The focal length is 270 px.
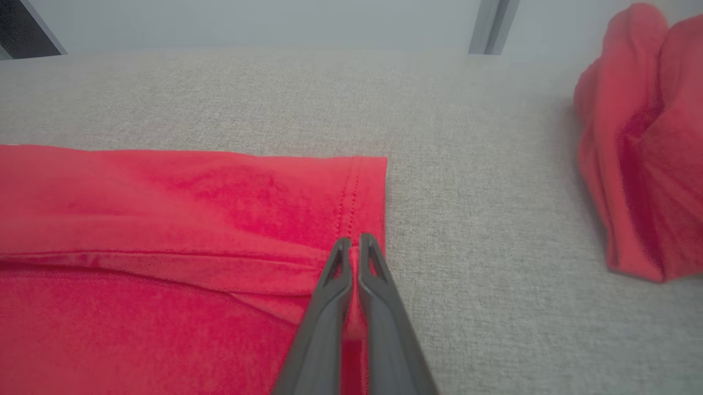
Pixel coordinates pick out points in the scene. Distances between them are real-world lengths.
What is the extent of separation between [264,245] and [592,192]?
0.539 feet

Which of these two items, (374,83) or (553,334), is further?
(374,83)

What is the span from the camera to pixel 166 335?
0.10 meters

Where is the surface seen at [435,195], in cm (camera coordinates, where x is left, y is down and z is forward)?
(-4.5, -1.3, 14.6)

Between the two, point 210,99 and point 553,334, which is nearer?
point 553,334

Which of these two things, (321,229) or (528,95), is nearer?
(321,229)

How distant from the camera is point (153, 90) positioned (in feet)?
0.73

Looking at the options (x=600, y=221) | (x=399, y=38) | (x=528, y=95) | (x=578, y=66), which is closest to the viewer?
(x=600, y=221)

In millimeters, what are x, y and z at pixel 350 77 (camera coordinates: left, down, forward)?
(0, -121, 230)

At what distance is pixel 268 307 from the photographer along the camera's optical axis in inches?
4.05

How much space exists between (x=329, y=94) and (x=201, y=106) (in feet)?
0.32

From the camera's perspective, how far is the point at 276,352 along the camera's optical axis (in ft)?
0.32

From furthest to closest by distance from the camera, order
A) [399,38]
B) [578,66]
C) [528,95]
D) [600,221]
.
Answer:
1. [399,38]
2. [578,66]
3. [528,95]
4. [600,221]

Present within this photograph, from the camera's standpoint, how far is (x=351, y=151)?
167 mm

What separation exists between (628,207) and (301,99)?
0.21 meters

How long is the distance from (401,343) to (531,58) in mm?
304

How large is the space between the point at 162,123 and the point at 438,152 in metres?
0.19

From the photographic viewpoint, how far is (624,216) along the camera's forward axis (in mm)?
120

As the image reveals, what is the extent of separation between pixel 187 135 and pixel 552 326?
0.748 ft

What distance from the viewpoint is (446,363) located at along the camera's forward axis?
100mm

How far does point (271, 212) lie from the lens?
0.12 meters

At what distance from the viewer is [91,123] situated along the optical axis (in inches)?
7.74

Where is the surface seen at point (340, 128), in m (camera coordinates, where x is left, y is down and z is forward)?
(0.007, -0.062, 0.182)
